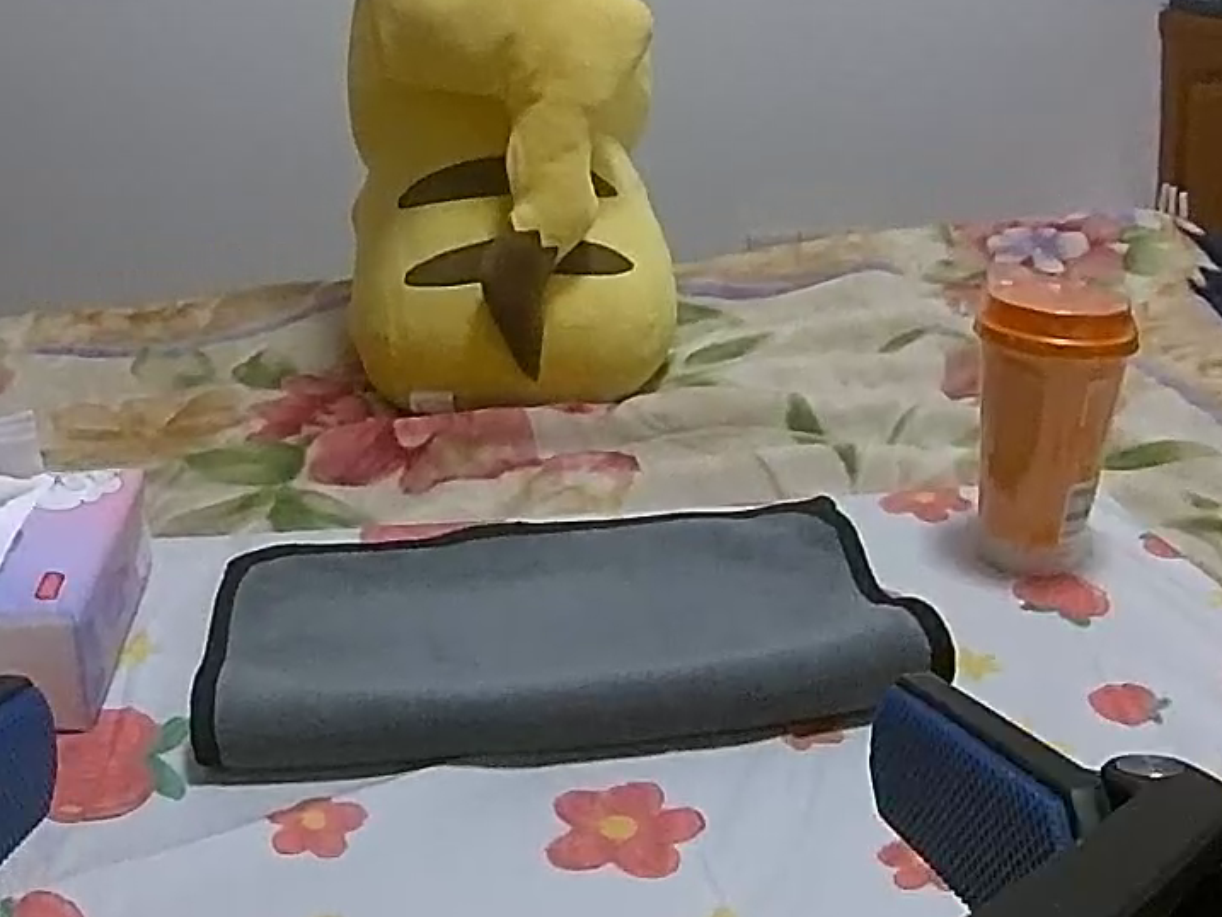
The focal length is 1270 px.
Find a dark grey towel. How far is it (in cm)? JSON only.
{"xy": [512, 641], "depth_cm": 51.8}
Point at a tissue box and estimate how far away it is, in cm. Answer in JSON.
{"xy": [57, 611], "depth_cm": 47.2}
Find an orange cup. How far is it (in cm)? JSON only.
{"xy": [1060, 341], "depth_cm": 53.5}
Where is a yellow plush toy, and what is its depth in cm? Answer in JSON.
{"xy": [512, 256], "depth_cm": 81.5}
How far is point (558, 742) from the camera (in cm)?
46.4
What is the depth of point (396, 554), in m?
0.619
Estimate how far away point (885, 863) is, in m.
0.391
